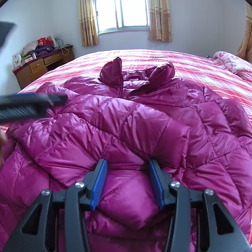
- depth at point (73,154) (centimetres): 11
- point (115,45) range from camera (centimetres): 176
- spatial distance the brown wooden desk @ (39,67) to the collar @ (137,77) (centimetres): 185
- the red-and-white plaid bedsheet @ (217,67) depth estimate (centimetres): 54
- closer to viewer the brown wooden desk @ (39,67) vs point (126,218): point (126,218)
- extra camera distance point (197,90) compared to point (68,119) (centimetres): 6
